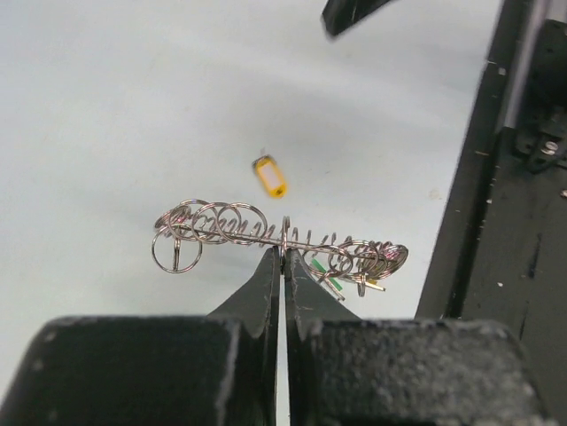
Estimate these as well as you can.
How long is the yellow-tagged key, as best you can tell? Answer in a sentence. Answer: I'd put the yellow-tagged key at 5.2 cm.
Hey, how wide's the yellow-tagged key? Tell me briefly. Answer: Roughly 2.4 cm.
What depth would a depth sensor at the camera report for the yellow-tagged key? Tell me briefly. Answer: 39.5 cm.
